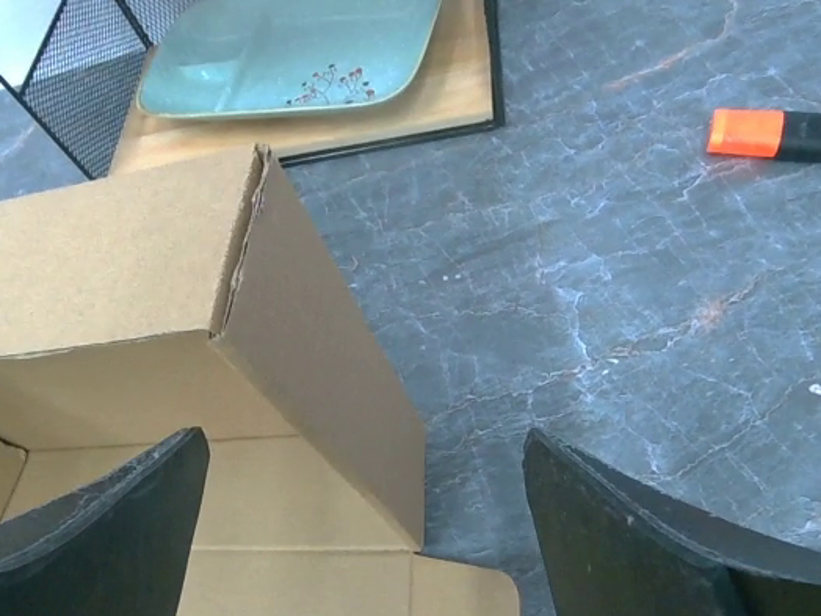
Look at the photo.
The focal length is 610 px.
(1) To tow the box located at (63, 326) further from the centre of the photo, which side of it should the rope be tied to, right or left?
[A] left
[B] right
Solution: A
(2) Suppose a camera move to centre the teal dish located at (271, 47) is too small. Which side of centre will the teal dish located at (271, 47) still be on, right or left?
[A] left
[B] right
Solution: A
